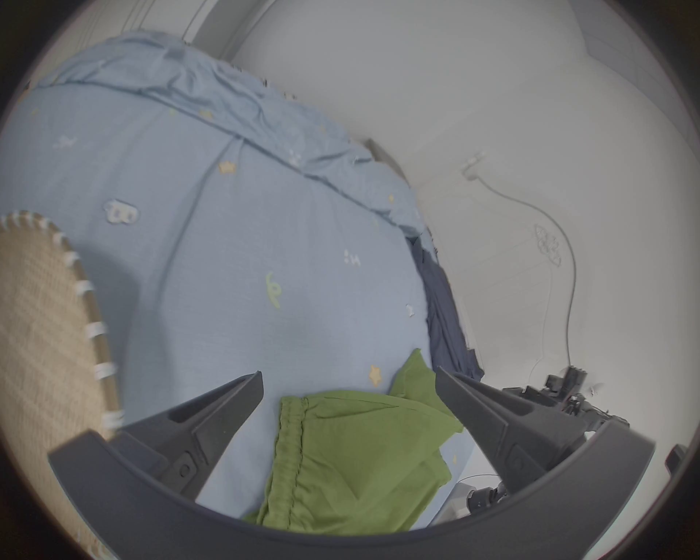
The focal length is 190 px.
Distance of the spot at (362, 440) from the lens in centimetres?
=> The spot at (362, 440) sits about 19.6 cm away.
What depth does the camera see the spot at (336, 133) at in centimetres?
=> That's 53.2 cm.
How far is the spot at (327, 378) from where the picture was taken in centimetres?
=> I'd say 24.9 cm.
